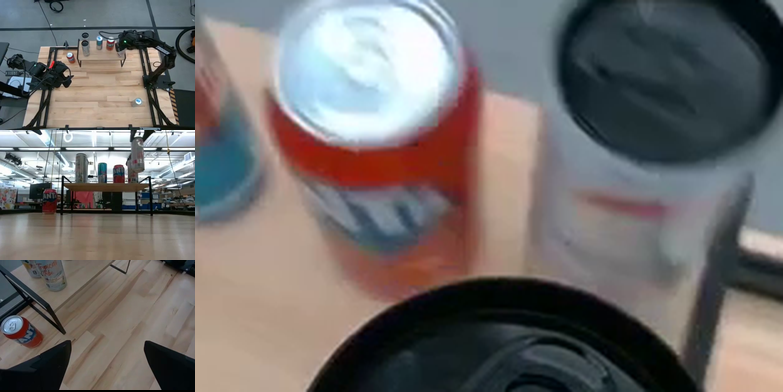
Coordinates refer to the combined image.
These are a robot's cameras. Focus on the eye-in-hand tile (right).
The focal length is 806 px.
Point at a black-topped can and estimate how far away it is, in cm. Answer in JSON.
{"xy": [659, 125], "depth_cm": 17.8}
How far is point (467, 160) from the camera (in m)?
0.245
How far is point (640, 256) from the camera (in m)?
0.222
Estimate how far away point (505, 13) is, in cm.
157.3
